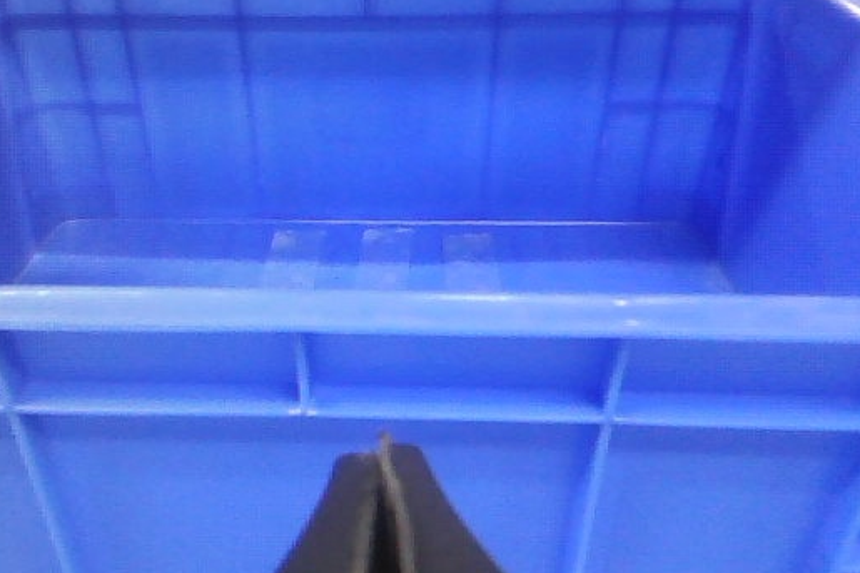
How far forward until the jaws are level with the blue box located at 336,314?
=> Something like 59 mm.
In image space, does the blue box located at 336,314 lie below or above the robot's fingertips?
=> In the photo, the blue box located at 336,314 is above the robot's fingertips.
